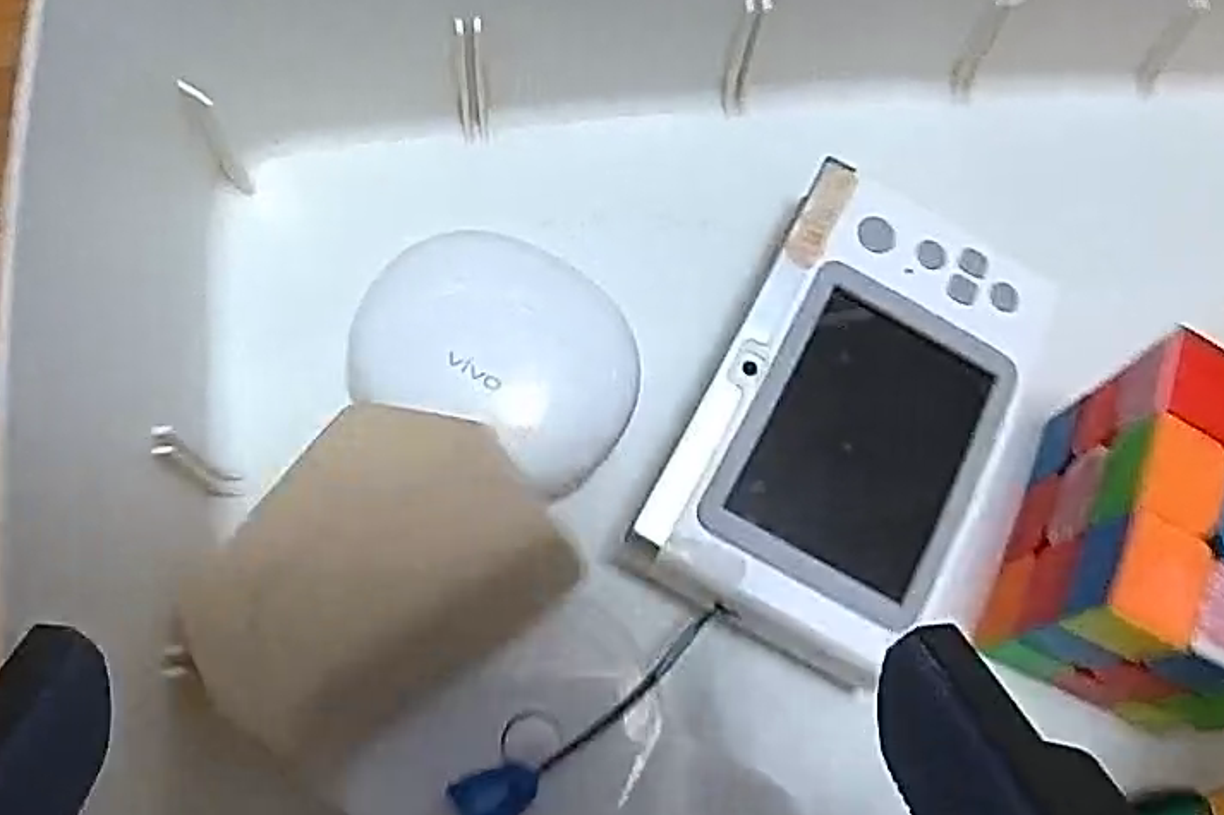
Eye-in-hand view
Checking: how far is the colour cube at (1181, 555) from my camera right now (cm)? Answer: The camera is 13.8 cm from the colour cube at (1181, 555).
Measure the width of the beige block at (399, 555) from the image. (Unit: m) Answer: Maybe 0.041 m.
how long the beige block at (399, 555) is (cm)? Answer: It measures roughly 5.9 cm.
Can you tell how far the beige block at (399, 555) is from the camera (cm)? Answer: Estimated at 15.7 cm.
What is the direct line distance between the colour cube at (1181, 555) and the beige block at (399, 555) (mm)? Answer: Estimated: 124 mm.
